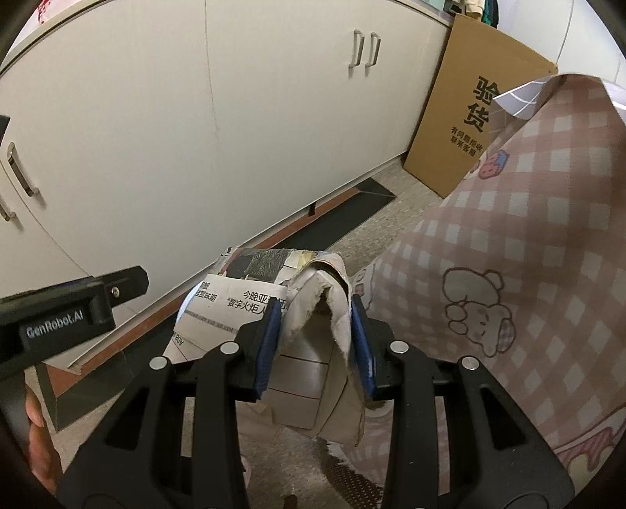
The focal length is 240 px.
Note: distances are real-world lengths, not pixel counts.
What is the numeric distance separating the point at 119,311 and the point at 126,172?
1.300ft

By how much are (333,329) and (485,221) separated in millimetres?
103

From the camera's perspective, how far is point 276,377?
10.3 centimetres

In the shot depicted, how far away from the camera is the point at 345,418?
0.086 m

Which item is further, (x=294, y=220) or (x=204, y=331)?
(x=294, y=220)

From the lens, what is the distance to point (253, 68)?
339 millimetres

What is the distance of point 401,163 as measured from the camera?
3.776 feet

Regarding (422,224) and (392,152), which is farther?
(392,152)

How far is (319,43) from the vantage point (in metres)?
0.375

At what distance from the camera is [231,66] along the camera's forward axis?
1.015ft

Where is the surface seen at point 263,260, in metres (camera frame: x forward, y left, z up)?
(0.162, 0.034, -0.013)

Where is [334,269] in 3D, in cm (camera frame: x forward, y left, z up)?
(11.6, -1.0, -1.3)

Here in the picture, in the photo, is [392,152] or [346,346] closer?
[346,346]

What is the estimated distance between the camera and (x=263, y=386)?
0.226 ft

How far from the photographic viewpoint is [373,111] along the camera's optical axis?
678 millimetres

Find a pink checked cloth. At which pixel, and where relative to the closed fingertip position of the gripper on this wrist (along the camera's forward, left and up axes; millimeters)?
[519, 274], offset (-34, -110, 18)

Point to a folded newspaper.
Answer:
[313, 309]

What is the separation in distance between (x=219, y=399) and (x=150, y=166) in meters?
0.419

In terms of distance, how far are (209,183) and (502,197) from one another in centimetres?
49.5
